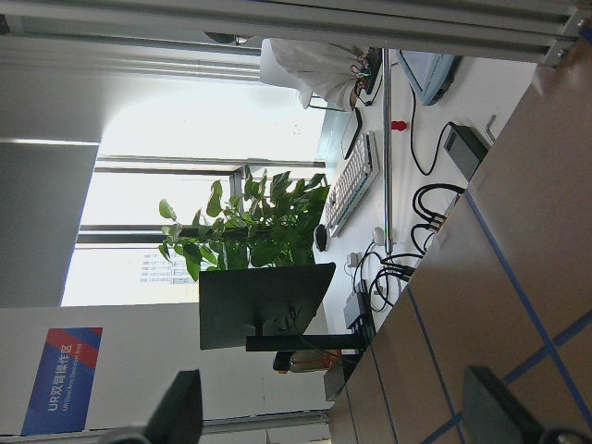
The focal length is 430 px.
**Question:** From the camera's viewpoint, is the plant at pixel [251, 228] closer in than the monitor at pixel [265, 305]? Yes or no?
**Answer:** no

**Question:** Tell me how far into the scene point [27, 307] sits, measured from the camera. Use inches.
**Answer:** about 100.2 inches

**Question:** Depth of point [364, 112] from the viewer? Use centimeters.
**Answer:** about 120.2 centimeters

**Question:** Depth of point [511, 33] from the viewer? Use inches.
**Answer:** about 15.9 inches

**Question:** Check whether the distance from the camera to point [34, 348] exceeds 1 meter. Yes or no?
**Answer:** yes

